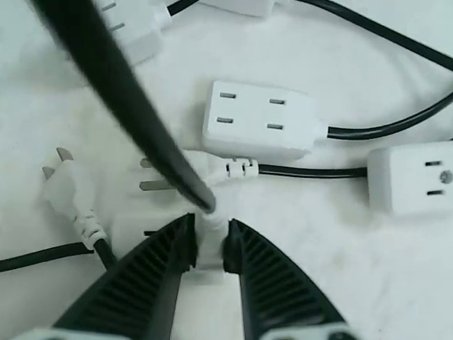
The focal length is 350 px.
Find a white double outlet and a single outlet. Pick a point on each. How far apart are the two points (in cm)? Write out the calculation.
White double outlet: at (259, 121), depth ~ 16.1 cm
Single outlet: at (419, 180), depth ~ 15.4 cm
Offset across the image ~ 7.3 cm
Depth offset = 16.1 - 15.4 = 0.7 cm
Straight-line distance = sqrt(offset across the image**2 + depth offset**2) = sqrt(7.3**2 + 0.7**2) = 7.3 cm
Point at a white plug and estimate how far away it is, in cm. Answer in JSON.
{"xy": [207, 248], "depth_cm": 13.2}
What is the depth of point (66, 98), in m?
0.18
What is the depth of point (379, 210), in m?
0.16
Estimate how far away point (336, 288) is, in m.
0.16
